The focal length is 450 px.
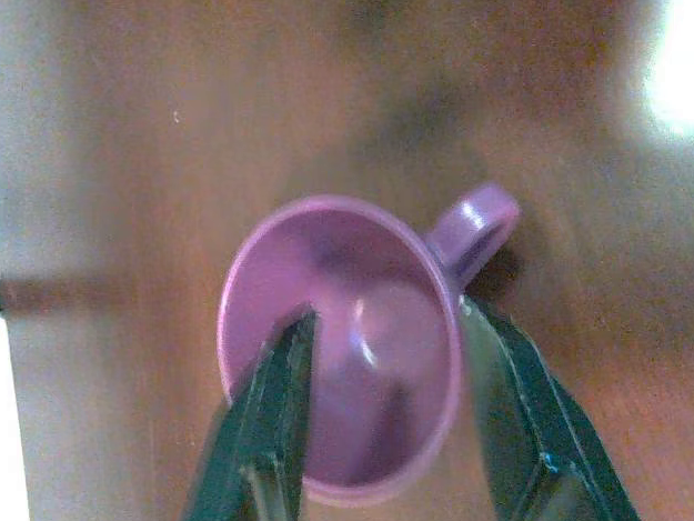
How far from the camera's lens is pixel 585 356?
15.4cm

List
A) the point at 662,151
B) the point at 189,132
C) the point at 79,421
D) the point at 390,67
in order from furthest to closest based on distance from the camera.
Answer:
the point at 79,421, the point at 189,132, the point at 390,67, the point at 662,151

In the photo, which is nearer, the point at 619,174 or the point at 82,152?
the point at 619,174

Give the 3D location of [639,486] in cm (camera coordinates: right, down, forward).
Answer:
(9.3, 7.2, 14.3)

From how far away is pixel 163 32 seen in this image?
29.7 cm

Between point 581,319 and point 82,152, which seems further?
point 82,152

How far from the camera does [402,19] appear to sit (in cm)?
19.3

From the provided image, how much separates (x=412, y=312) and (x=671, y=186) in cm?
9.3

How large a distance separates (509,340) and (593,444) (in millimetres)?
22

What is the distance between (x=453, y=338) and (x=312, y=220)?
66 mm

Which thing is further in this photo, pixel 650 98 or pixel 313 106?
pixel 313 106

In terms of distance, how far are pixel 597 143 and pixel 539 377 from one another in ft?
0.351

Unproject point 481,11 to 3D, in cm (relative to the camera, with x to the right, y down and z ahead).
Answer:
(5.2, -9.6, 17.2)

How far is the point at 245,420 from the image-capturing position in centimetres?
7.2

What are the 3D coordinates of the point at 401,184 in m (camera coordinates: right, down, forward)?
(0.024, -0.033, 0.199)

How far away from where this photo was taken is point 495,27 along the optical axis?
0.170 m

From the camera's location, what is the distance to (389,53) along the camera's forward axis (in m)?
0.199

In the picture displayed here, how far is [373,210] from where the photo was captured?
12.2 centimetres

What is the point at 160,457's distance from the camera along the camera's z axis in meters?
0.333

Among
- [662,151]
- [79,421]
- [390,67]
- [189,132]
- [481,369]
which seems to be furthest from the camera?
[79,421]

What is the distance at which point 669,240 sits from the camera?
139mm

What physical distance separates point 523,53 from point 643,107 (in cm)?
4.5
